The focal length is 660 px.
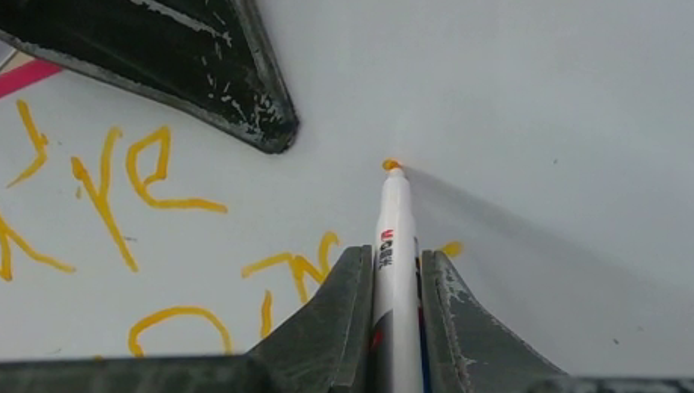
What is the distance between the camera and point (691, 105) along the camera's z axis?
0.530 ft

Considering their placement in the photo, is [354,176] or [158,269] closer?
[354,176]

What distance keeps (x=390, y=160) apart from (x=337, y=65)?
2.9cm

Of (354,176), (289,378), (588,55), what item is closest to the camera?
(289,378)

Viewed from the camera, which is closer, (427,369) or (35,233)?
(427,369)

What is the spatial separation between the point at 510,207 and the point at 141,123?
0.105 metres

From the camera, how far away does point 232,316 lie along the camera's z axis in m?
0.208

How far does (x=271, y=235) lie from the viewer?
7.65 inches

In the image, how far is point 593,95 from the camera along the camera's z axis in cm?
16.5

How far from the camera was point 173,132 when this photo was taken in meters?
0.186

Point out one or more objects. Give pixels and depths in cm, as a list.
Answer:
- marker (396, 213): 15.4 cm

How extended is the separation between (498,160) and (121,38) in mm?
102

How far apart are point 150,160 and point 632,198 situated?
0.135 meters

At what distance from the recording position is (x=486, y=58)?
16.6 cm

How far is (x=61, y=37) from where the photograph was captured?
165mm

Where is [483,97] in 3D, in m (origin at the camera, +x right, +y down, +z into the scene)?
(0.036, -0.026, 0.170)

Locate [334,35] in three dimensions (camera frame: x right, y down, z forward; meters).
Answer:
(-0.003, -0.042, 0.170)

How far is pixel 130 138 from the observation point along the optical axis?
0.189 m
